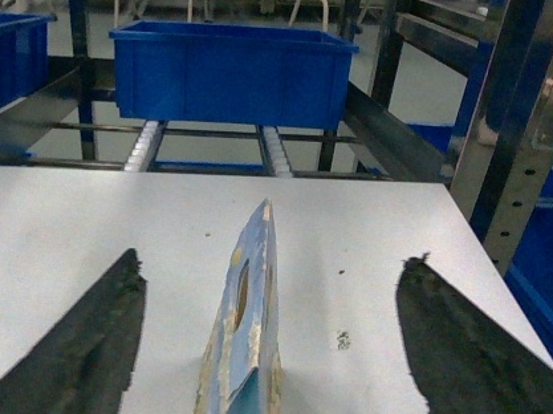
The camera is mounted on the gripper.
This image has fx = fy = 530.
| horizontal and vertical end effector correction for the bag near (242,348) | 0.2 cm left / 12.9 cm down |
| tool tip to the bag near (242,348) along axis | 8.4 cm |
